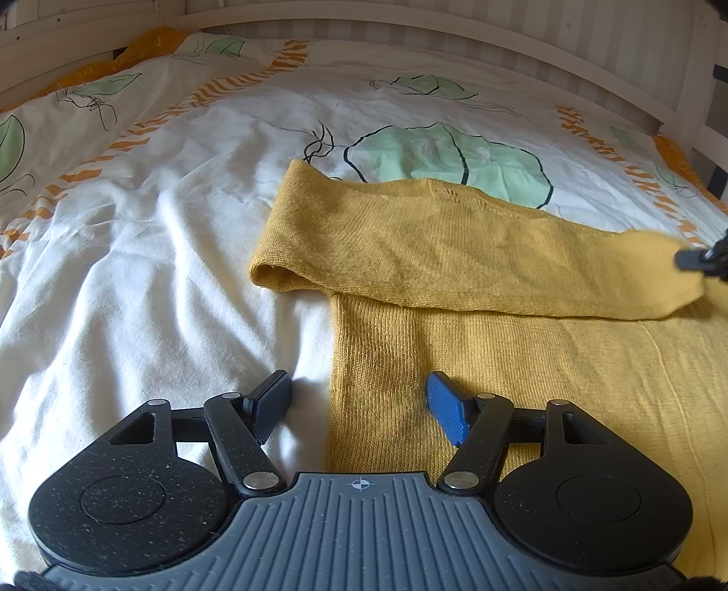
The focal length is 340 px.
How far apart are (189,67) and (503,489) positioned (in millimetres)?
816

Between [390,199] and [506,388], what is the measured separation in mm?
168

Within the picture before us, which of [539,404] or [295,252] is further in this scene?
[295,252]

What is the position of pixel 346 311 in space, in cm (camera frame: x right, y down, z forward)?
(-0.6, 0.4, 16.1)

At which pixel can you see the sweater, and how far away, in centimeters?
(523, 363), 14.7 centimeters

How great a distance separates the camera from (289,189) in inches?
8.65

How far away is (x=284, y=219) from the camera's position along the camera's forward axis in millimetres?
190

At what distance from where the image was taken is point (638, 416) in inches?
4.85

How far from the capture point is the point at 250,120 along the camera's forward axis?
37.1 cm

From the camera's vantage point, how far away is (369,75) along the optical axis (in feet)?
2.447

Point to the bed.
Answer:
[136, 282]

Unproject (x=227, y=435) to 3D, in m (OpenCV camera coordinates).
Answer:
(-0.033, 0.033, 0.076)

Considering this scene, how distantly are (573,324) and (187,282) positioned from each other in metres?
0.217

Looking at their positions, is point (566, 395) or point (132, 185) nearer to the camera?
point (566, 395)

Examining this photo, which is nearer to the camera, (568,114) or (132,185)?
(132,185)

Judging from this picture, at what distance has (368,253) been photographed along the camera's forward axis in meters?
0.192

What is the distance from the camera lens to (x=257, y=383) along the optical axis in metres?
0.132

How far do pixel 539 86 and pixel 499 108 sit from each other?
43.9cm

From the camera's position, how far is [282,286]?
0.168 meters
